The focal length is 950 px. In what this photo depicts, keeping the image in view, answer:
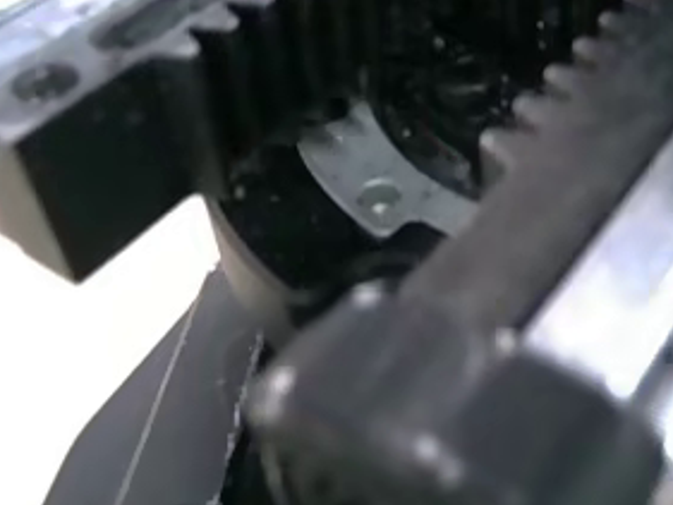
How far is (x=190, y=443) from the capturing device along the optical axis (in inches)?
2.58

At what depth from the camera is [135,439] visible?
2.63 inches

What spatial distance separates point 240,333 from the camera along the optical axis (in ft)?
0.240

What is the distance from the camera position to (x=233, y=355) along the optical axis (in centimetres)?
7.2

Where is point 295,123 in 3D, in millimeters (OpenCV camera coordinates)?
(-2, -8, 58)

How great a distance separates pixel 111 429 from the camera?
0.223 ft

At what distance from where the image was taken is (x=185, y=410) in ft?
0.223

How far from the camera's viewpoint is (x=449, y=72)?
6.4 cm

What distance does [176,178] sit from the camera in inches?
2.18

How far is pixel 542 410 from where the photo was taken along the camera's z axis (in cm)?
3.9
